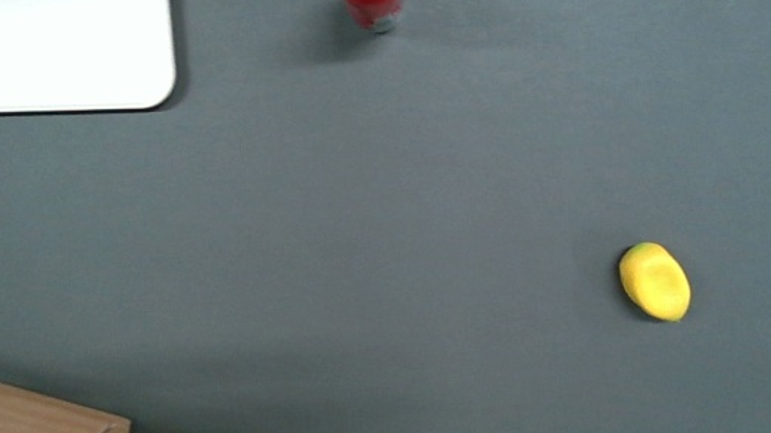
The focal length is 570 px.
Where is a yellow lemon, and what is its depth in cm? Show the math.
Position in the image: (655, 282)
Endpoints: (626, 252), (685, 311)
Span in the image = √((685 − 626)² + (311 − 252)²) = 83 px
True span ≈ 8.3 cm
Depth = focal length × true span / span in the image = 570 × 8.3 / 83 = 57.0 cm
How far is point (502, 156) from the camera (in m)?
0.568
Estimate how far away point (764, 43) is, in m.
0.550
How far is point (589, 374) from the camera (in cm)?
60.9
